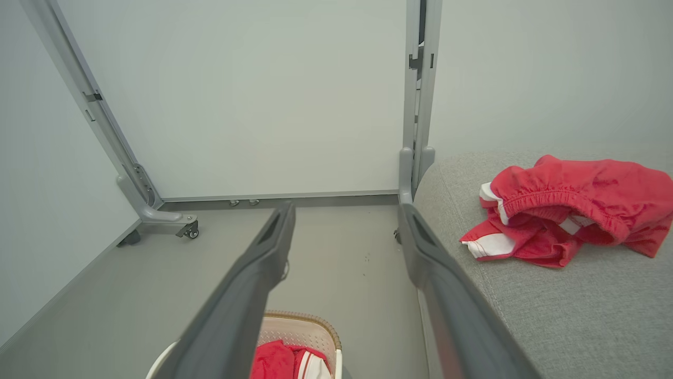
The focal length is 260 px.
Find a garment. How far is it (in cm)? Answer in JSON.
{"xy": [568, 205], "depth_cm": 24.4}
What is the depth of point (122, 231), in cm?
84.5
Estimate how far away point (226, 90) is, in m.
0.773
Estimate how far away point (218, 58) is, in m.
0.725
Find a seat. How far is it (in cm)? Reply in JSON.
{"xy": [578, 310], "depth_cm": 22.9}
